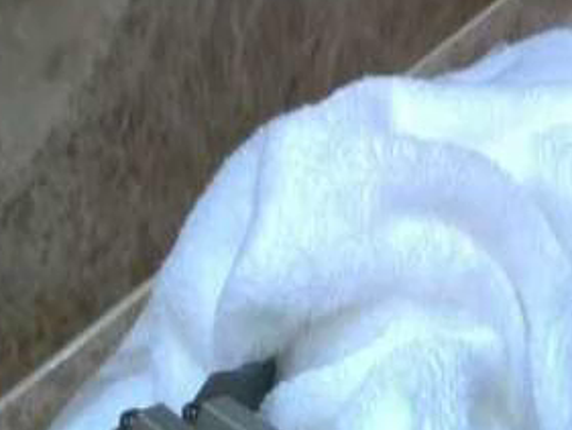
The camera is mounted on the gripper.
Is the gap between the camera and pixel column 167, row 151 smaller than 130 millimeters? Nope
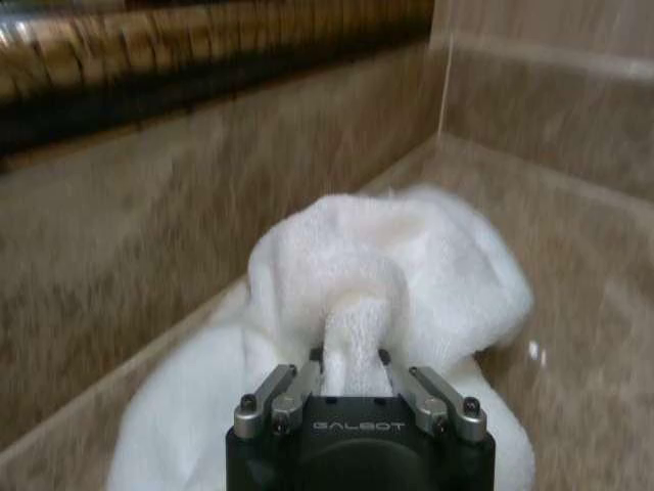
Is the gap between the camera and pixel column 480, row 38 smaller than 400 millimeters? Nope
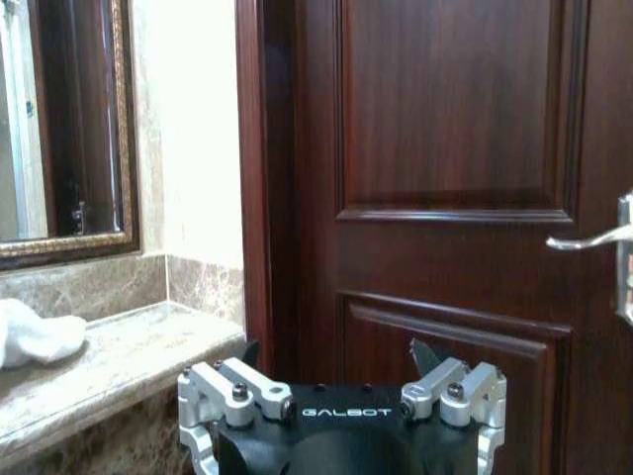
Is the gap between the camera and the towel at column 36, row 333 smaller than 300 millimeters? Nope
